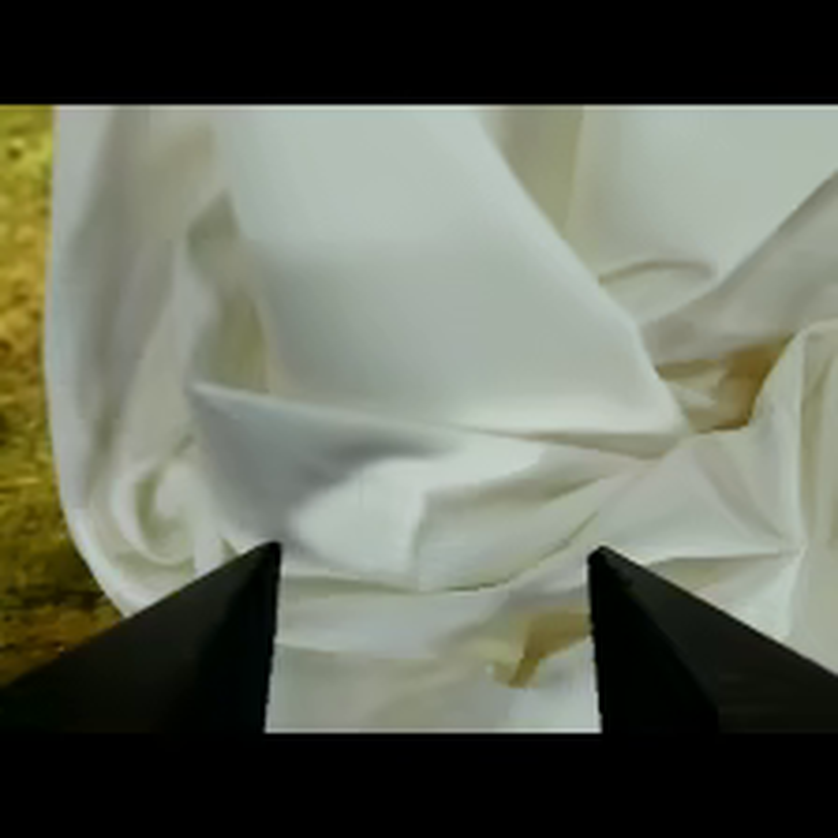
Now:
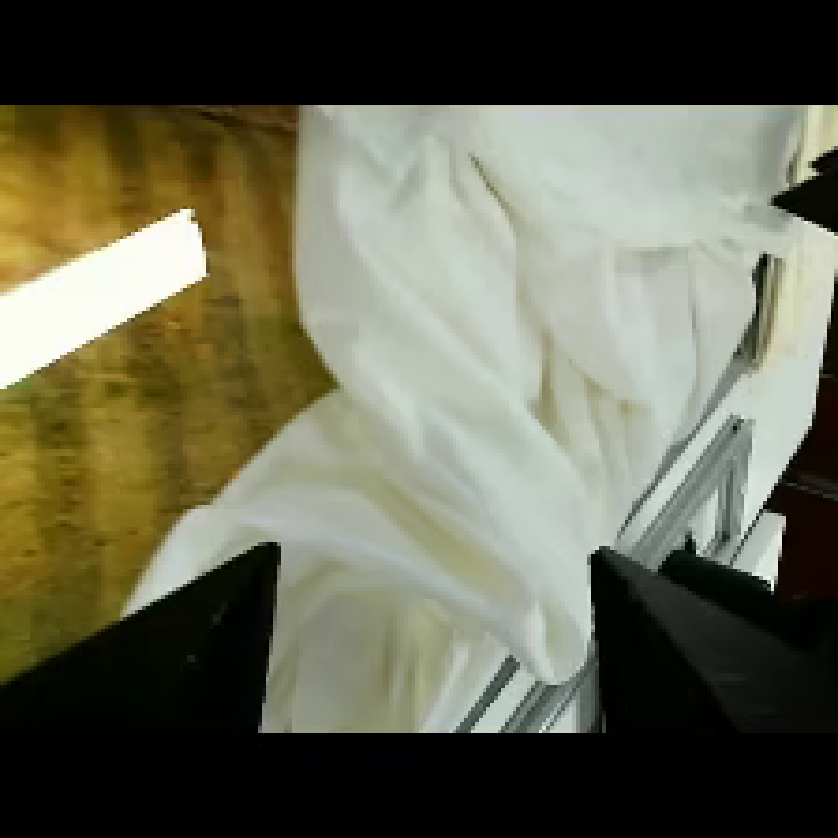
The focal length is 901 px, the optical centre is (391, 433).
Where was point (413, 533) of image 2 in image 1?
out of view
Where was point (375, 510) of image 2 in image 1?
out of view
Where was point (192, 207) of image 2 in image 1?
out of view
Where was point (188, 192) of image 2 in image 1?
out of view
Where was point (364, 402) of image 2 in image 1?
out of view
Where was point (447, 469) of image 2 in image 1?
out of view
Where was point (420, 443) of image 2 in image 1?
out of view
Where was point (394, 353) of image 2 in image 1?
out of view
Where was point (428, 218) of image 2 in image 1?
out of view
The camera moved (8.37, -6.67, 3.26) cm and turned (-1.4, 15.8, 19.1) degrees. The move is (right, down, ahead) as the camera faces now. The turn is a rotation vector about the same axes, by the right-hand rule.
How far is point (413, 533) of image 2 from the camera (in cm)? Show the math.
Match in image 1: out of view, so can't triangulate
Depth ≈ 28.5 cm
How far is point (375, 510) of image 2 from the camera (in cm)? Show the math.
Match in image 1: out of view, so can't triangulate
Depth ≈ 28.6 cm
